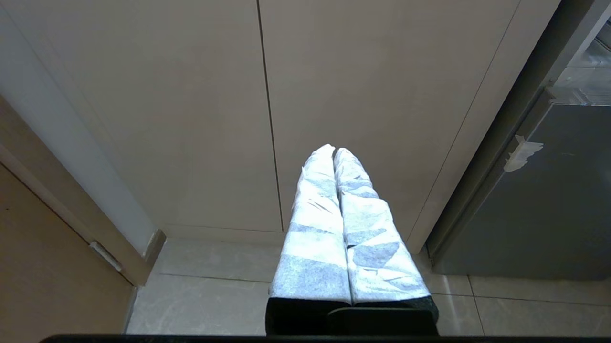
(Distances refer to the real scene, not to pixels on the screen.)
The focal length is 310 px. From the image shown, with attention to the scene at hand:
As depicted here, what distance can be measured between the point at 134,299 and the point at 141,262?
0.412ft

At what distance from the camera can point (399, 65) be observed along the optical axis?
0.638 metres

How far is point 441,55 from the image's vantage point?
2.022 ft

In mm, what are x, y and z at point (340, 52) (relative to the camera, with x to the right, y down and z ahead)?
(78, -233, 627)

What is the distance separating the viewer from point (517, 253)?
0.979m

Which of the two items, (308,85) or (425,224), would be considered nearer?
(308,85)

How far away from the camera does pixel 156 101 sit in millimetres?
748

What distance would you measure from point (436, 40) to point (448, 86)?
0.113 meters

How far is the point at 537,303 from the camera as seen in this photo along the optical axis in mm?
1077

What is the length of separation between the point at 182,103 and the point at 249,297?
699 millimetres

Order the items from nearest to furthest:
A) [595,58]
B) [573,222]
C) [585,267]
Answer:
[595,58]
[573,222]
[585,267]

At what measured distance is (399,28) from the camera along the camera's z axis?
1.917 ft

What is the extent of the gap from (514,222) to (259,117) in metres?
0.743

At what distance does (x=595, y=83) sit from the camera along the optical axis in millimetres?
610

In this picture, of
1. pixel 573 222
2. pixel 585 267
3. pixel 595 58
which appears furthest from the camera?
pixel 585 267

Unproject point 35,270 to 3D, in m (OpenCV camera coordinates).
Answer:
(-0.584, 0.225, 0.700)

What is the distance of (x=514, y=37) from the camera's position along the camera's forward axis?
58.0 cm

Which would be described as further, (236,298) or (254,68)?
(236,298)

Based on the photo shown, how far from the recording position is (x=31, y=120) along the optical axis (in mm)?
668

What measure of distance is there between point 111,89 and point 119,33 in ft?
0.495

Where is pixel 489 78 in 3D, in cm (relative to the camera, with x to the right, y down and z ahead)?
(38.6, -18.7, 64.4)

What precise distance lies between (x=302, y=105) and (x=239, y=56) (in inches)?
6.73

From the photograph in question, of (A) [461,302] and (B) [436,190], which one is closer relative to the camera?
(B) [436,190]
